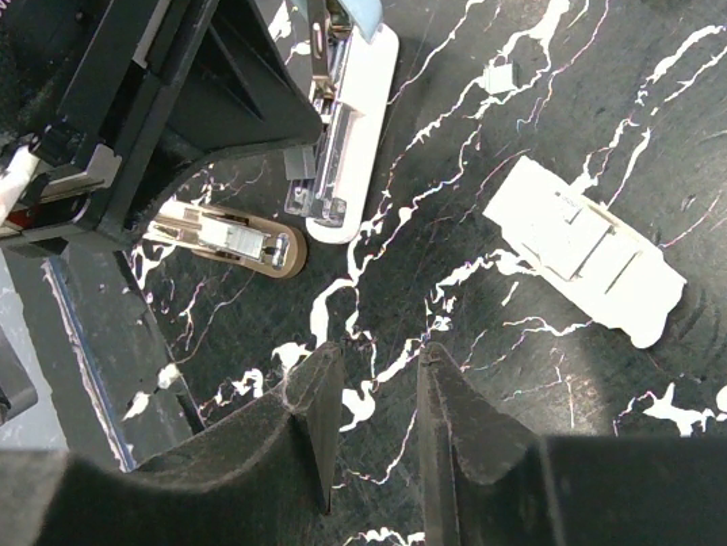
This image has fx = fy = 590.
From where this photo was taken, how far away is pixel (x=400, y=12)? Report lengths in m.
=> 0.28m
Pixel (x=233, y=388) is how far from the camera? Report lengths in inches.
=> 13in
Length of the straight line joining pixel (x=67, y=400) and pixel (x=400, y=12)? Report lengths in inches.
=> 14in
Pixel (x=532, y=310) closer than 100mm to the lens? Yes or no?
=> No
